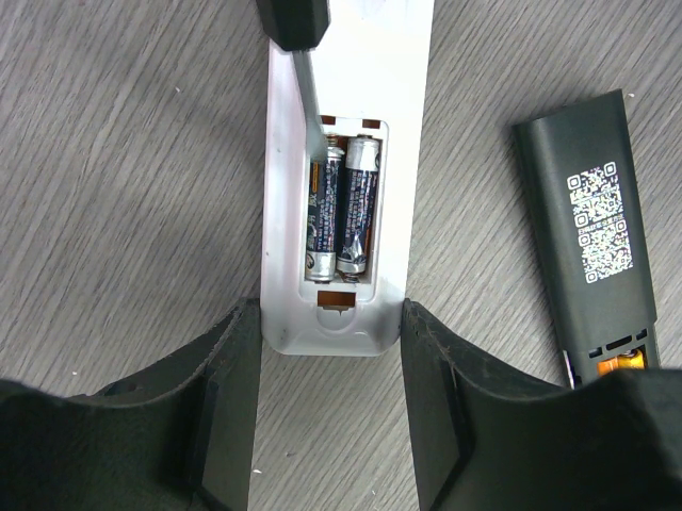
object length the dark battery at (363, 149) ... 44 millimeters
sensor-to-screwdriver distance ... 76 millimeters
the dark battery at (363, 149) depth ... 127 millimeters
